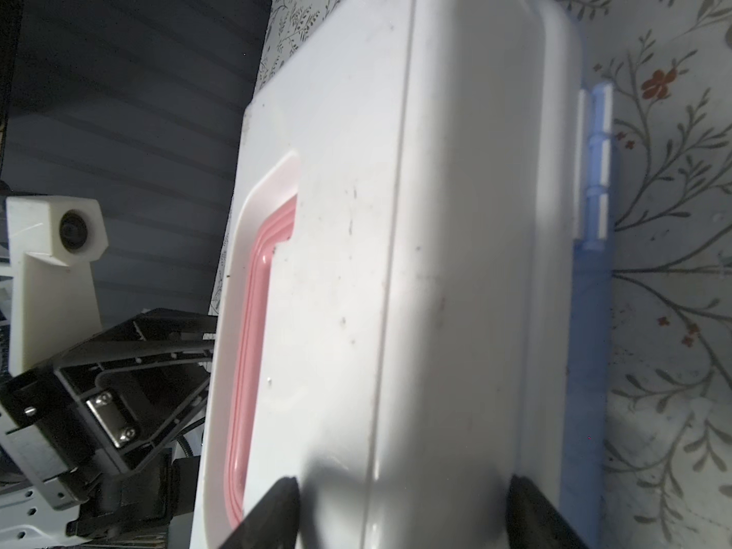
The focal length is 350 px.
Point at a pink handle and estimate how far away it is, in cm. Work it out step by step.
Location: (277, 227)
Endpoints: (225, 507), (277, 209)
Apparent size = √((277 − 225)² + (507 − 209)²) = 303 px
True size ≈ 13.1 cm
Distance = focal length × true size / apparent size = 350 × 13.1 / 303 = 15.1 cm
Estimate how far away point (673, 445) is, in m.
0.14
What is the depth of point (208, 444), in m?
0.17
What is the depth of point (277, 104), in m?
0.14
